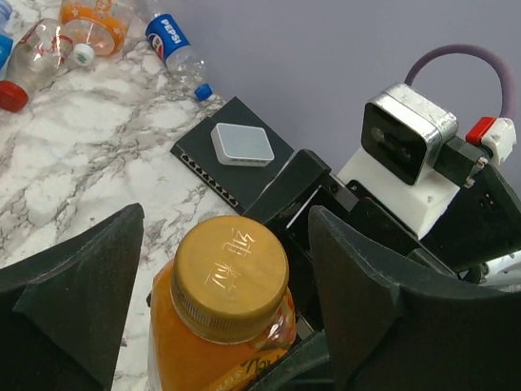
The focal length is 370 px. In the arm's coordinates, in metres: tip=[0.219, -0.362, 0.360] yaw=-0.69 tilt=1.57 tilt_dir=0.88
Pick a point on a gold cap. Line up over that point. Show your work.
Gold cap: pixel (231, 267)
Going straight down, the gripper lands at: (62, 373)
Gap right in the picture ≈ -0.003 m
Gap up in the picture ≈ -0.028 m, after correcting for the viewing angle (in raw pixels, the point is above the landing spot)
Picture right, in the arm's axes = (cos(yaw), sin(yaw)) = (cos(-0.69), sin(-0.69)) = (0.771, -0.637)
Picture up, in the arm's axes = (-sin(yaw), cos(yaw)) = (0.637, 0.771)
Move = gap right × picture right + gap up × picture up = -0.003 × (0.771, -0.637) + (-0.028) × (0.637, 0.771) = (-0.020, -0.020) m
Target = tip + move = (0.219, -0.362) + (-0.020, -0.020) = (0.199, -0.382) m
Distance to move = √((-0.020)² + (-0.020)²) = 0.028 m
Lined up before moving (within 0.02 m)? 0.028 ≥ 0.02, so no
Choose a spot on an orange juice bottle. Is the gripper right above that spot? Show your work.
Orange juice bottle: pixel (222, 314)
Going straight down, the gripper lands at: (62, 373)
Gap right in the picture ≈ -0.005 m, after correcting for the viewing angle (in raw pixels, the point is right of the landing spot)
Gap up in the picture ≈ -0.043 m, after correcting for the viewing angle (in raw pixels, the point is above the landing spot)
Picture right, in the arm's axes = (cos(yaw), sin(yaw)) = (cos(-0.69), sin(-0.69)) = (0.771, -0.637)
Picture up, in the arm's axes = (-sin(yaw), cos(yaw)) = (0.637, 0.771)
Move = gap right × picture right + gap up × picture up = -0.005 × (0.771, -0.637) + (-0.043) × (0.637, 0.771) = (-0.031, -0.030) m
Target = tip + move = (0.219, -0.362) + (-0.031, -0.030) = (0.188, -0.392) m
Distance to move = √((-0.031)² + (-0.030)²) = 0.043 m
Lined up (within 0.02 m)? 0.043 ≥ 0.02, so no
